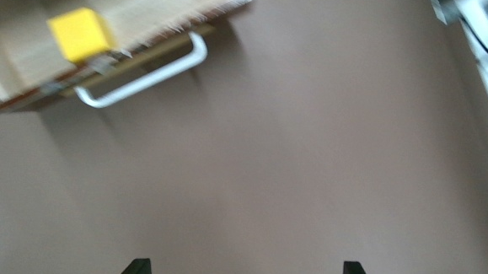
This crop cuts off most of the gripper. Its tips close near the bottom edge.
How far do the fingertips need to slide left or right to match up with the block at (83, 35) in mm? 199 mm left.
For the fingers to point straight at the white handle at (197, 56), how much horizontal and vertical travel is needed in mm? 82 mm left; 151 mm up.
what's the forward distance to the white handle at (197, 56) from the fingertips along the gripper's pointing direction
Use mm. 276 mm.
the depth at the block at (83, 35) in mm? 363 mm.
What vertical jog, in the tool frame, puts the fingertips in line with the block at (83, 35) in mm? 164 mm up.
